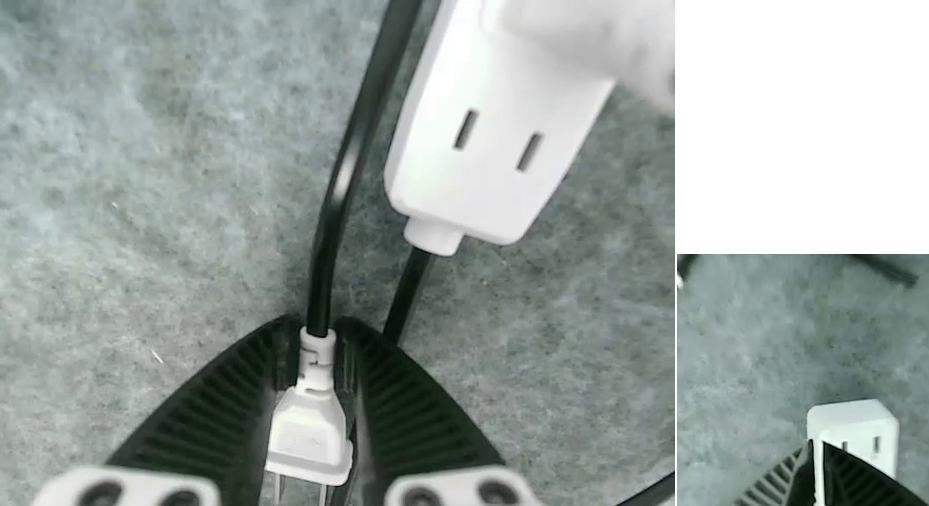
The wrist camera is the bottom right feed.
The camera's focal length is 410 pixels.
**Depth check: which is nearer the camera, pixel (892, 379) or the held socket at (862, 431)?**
The held socket at (862, 431) is nearer.

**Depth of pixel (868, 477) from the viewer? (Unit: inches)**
About 4.0in from the camera.

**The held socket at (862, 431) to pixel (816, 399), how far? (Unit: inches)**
Around 1.4in.

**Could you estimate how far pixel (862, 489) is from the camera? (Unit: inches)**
The depth is 3.9in.

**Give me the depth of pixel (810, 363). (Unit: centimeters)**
15.6cm, roughly.

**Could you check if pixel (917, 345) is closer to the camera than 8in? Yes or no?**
yes

